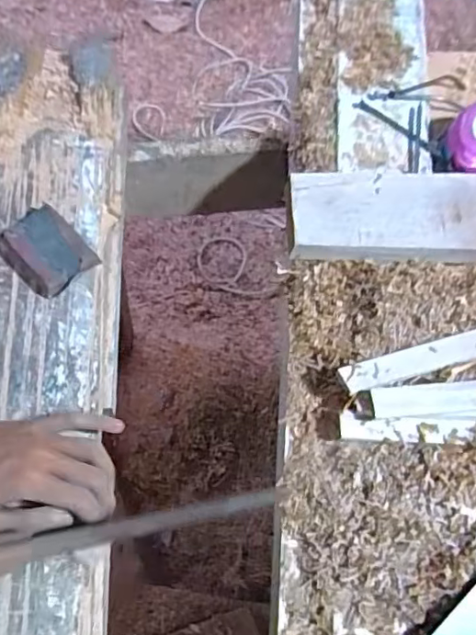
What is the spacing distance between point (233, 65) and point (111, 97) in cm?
101.3

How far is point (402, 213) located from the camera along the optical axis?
1.687ft

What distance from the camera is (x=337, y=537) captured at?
16.12 inches

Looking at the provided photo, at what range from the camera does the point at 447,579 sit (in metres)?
0.40

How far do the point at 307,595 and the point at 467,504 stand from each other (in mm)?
142

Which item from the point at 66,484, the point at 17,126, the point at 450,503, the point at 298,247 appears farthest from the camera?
the point at 17,126

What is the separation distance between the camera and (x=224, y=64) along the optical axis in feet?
4.89

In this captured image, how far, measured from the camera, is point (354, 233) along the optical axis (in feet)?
1.65

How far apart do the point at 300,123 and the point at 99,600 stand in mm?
493

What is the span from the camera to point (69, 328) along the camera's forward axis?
46.2 centimetres

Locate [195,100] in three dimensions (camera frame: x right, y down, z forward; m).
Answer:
(-0.117, -0.508, 1.401)

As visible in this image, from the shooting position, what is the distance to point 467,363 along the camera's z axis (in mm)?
466

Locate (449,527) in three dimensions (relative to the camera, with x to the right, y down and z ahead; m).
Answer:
(0.158, 0.164, 0.421)

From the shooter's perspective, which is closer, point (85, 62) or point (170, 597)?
point (85, 62)

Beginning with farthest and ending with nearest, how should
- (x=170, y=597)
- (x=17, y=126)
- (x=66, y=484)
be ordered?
(x=170, y=597) > (x=17, y=126) > (x=66, y=484)

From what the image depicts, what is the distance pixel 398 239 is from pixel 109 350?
26.9 centimetres

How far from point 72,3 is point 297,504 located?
5.448ft

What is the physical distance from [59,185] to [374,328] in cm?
32.1

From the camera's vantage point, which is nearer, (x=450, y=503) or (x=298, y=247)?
(x=450, y=503)

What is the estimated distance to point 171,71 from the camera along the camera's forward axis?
145.9 cm

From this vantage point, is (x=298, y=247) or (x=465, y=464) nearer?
(x=465, y=464)

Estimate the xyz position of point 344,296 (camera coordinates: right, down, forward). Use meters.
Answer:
(0.089, -0.013, 0.504)

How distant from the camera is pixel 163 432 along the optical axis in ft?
2.80
